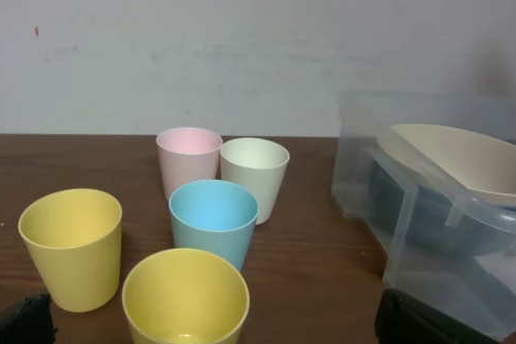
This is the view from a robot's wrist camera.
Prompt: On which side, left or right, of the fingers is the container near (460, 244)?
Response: right

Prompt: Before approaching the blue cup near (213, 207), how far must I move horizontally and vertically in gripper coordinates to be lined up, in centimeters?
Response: right: 0.5 cm and down: 8.5 cm

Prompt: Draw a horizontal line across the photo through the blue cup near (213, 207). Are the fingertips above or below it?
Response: below

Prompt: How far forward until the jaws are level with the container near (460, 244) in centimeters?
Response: 12.2 cm

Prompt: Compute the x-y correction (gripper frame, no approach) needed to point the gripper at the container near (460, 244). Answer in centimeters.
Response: right: 17.4 cm and down: 6.4 cm

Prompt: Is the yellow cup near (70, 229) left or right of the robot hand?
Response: left

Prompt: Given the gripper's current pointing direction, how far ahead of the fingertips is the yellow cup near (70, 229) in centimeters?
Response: 17.7 cm

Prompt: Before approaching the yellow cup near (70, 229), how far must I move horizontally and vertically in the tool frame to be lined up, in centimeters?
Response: left: 12.0 cm and down: 8.9 cm

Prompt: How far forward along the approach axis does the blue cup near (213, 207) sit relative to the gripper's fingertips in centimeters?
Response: 21.1 cm

